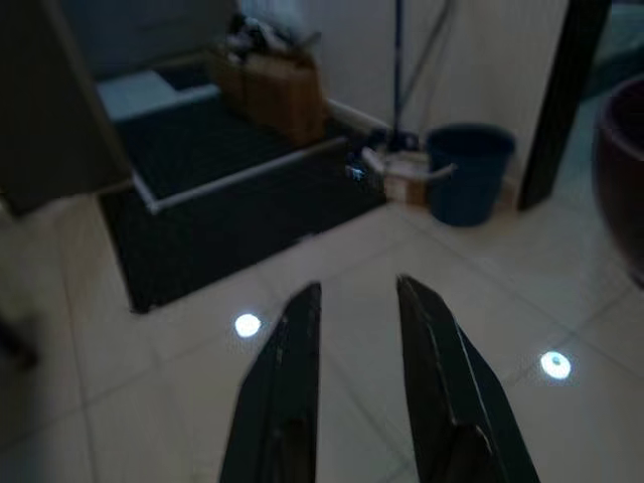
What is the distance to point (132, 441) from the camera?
885 mm

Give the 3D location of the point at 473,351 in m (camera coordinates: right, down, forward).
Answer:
(0.029, 0.021, 0.078)

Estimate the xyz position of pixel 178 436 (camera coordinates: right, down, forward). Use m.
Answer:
(-0.317, 0.425, 0.886)

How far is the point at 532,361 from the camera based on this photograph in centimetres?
94.5

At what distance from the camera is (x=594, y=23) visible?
1065mm

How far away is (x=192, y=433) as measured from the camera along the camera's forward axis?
0.89m

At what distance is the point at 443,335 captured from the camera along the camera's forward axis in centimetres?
8.0

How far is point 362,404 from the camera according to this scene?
906mm

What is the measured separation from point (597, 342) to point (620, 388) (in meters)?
0.12

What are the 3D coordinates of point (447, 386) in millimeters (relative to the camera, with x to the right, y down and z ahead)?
(21, 25, 70)

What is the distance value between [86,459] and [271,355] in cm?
103.0

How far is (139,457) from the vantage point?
85.8cm

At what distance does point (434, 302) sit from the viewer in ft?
0.30

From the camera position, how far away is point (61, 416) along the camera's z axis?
0.94 metres

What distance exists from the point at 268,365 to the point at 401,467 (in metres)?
0.87
